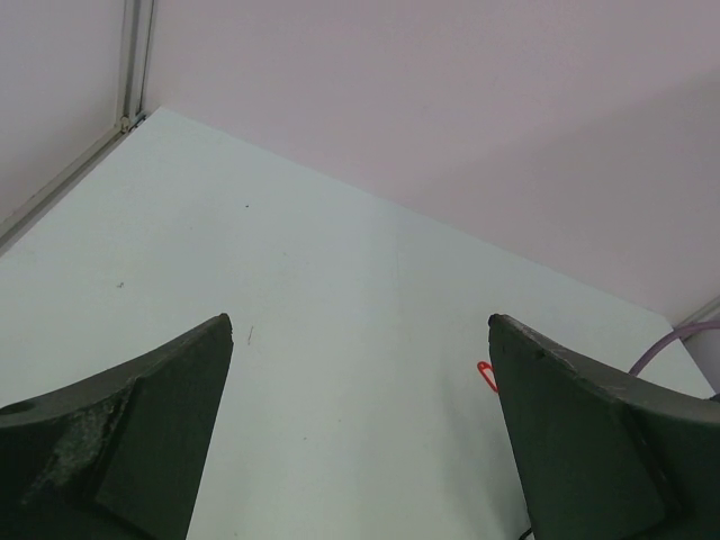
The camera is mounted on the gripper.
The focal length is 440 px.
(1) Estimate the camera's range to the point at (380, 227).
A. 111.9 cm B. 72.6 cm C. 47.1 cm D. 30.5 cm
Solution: B.
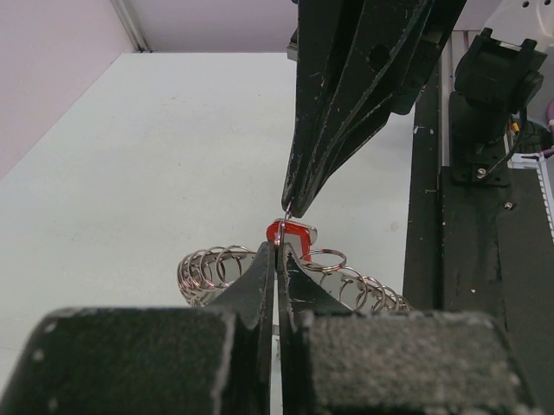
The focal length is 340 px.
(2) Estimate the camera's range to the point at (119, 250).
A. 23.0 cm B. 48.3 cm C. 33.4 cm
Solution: B.
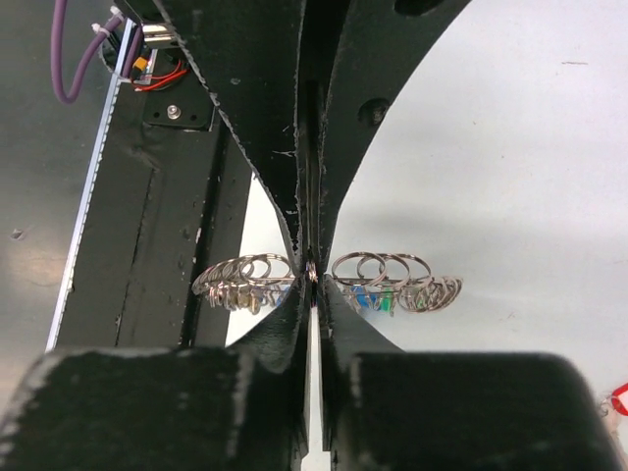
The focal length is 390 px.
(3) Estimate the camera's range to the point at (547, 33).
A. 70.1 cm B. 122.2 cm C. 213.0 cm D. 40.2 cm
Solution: D.
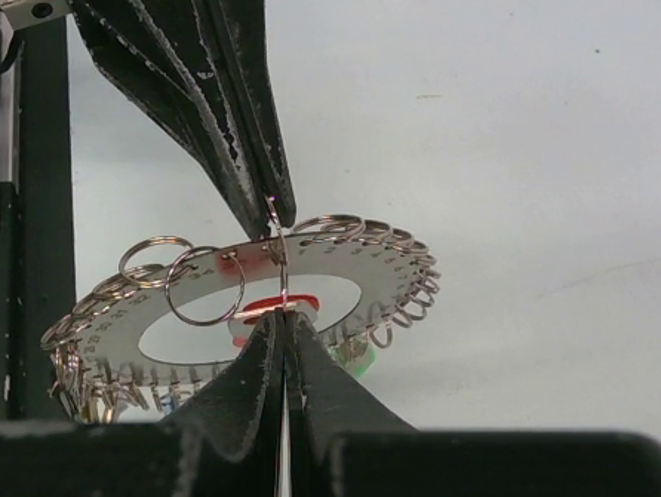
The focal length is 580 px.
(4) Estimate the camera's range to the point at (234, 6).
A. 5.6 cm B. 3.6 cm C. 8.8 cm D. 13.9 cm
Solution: D.
